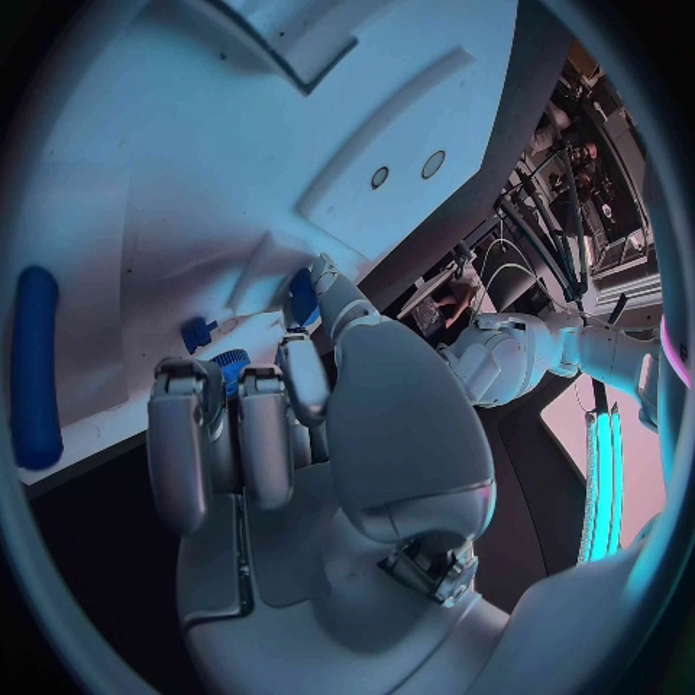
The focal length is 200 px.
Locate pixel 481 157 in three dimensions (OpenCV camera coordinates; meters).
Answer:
(0.138, -0.152, 0.128)

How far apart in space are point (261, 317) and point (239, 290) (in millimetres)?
51

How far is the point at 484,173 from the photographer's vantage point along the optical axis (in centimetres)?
18.0

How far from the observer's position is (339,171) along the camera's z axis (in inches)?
3.01

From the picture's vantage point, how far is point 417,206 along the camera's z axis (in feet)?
0.487

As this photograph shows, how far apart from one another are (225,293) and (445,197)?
21.7 centimetres

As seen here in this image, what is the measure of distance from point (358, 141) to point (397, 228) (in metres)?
0.104

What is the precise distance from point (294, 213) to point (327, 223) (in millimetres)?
20

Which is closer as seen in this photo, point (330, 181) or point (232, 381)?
point (330, 181)

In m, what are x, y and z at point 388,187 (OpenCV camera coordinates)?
(0.028, -0.079, 0.103)

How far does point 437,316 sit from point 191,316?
219.5 centimetres

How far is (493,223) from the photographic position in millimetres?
928

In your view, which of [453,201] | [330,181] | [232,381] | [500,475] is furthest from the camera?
[500,475]

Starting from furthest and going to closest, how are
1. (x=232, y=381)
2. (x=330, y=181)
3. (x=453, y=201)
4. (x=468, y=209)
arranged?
(x=468, y=209)
(x=453, y=201)
(x=232, y=381)
(x=330, y=181)

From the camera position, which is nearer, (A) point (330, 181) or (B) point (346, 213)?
(A) point (330, 181)

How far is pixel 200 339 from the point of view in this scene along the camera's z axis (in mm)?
94

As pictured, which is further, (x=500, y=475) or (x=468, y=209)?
(x=500, y=475)

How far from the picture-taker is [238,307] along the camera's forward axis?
10.9 centimetres

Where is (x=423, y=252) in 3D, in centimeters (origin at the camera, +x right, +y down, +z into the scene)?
(14.8, -14.0, 32.4)

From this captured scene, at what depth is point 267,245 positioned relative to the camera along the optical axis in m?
0.090

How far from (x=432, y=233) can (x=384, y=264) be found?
10.0cm

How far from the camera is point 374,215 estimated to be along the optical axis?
122 mm

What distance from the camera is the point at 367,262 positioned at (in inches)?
7.76
